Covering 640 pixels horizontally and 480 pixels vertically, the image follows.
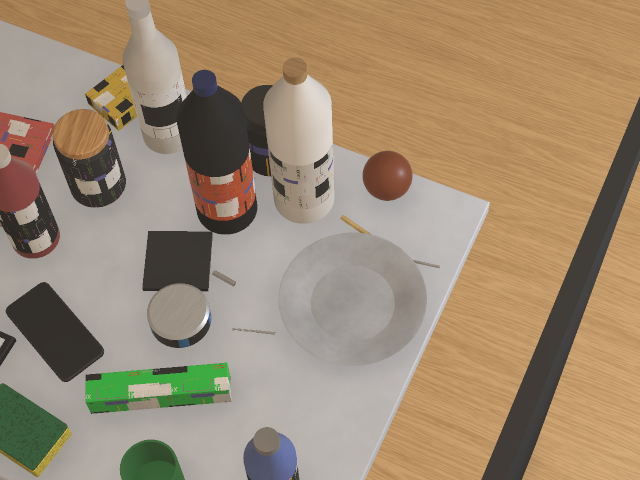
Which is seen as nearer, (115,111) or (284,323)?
(284,323)

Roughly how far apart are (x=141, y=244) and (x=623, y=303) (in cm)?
126.5

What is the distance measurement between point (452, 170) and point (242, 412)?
1.304m

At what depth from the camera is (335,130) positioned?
289.0cm

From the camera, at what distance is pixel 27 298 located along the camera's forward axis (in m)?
1.731

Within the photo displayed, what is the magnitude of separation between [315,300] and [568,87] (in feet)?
4.647

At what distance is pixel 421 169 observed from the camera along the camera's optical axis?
2832 millimetres

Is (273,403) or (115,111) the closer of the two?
(273,403)

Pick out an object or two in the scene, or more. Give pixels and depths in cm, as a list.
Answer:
- phone [55, 331]: 170.5 cm
- bottle [153, 79]: 169.0 cm

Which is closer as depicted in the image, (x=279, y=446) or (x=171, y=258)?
(x=279, y=446)

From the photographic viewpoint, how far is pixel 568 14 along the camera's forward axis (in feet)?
9.963

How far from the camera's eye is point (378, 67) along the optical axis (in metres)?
2.974

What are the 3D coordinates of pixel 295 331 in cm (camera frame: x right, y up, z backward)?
(-3.3, -12.4, -168.4)

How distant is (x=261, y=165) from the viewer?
1798 millimetres

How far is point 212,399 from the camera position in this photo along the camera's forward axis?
1.644 meters

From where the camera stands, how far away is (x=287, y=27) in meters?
3.040

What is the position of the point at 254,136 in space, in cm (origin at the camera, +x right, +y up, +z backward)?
(-9.1, 14.4, -173.6)

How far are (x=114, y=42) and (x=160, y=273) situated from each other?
4.649 feet
